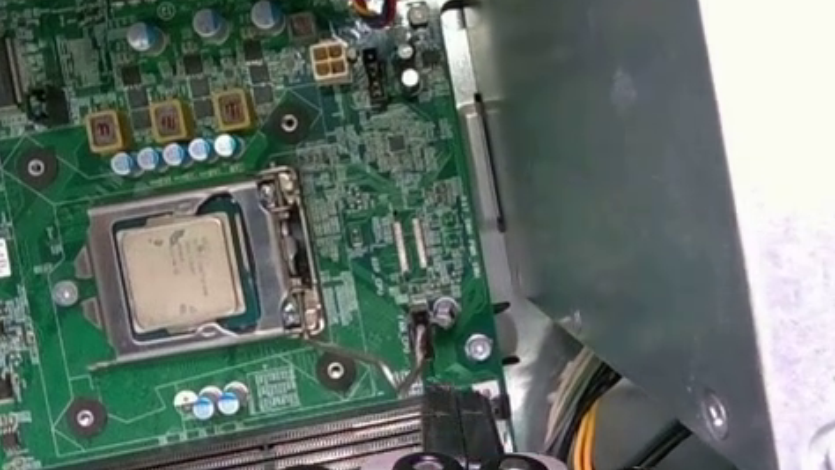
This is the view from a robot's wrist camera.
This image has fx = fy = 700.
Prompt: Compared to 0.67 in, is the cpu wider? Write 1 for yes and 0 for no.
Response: 1

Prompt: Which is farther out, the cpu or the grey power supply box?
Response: the cpu

